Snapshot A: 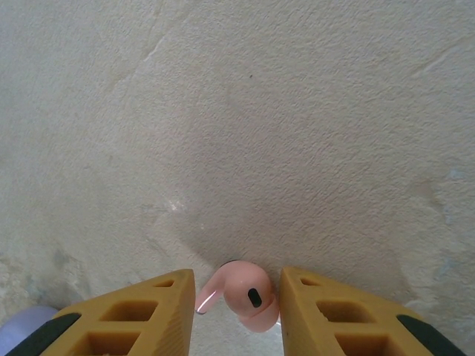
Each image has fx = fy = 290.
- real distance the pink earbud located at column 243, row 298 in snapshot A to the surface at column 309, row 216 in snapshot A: 3.2 centimetres
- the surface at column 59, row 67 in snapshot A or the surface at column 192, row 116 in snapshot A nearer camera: The surface at column 192, row 116 in snapshot A
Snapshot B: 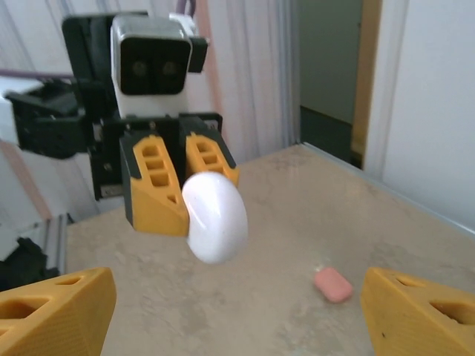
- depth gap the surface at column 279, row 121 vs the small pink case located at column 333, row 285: 50.3 centimetres
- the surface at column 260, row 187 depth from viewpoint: 77.2 centimetres
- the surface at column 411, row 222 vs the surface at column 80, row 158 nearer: The surface at column 411, row 222
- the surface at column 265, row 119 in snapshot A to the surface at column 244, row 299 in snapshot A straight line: 5.4 centimetres
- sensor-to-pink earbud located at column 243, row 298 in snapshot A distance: 8.7 centimetres
